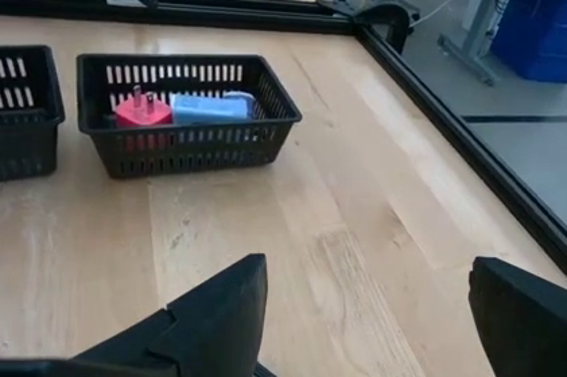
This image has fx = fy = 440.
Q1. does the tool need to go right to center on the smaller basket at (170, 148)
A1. No

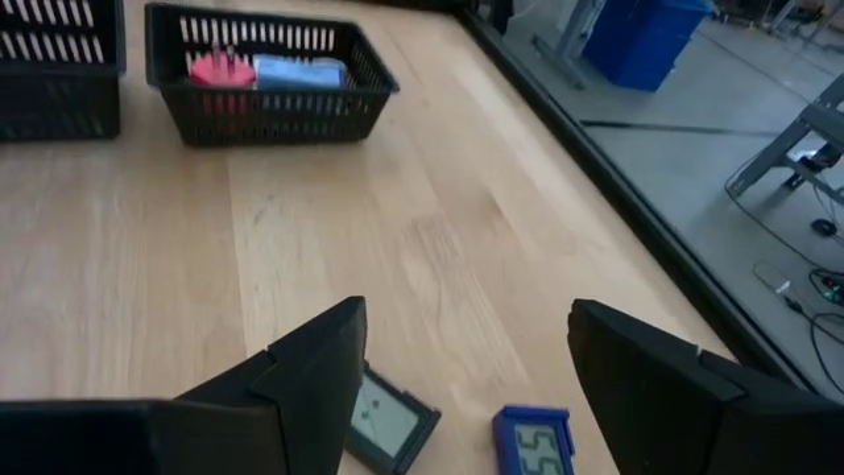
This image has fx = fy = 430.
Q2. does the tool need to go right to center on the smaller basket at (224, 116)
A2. No

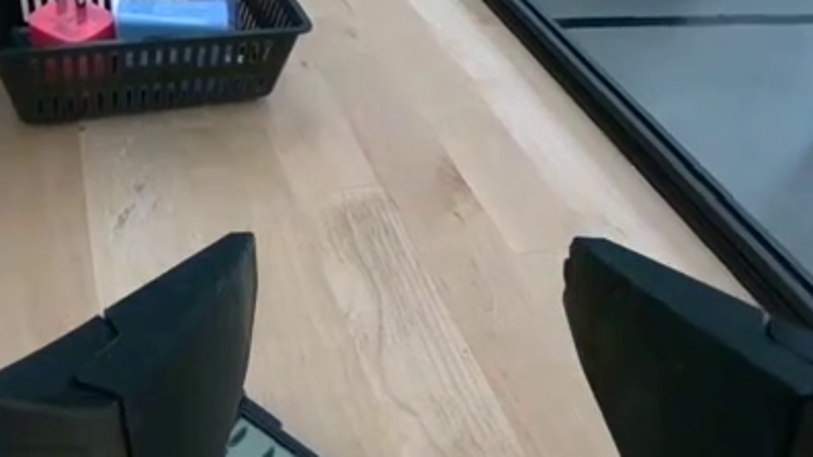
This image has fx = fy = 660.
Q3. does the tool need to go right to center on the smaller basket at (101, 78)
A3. No

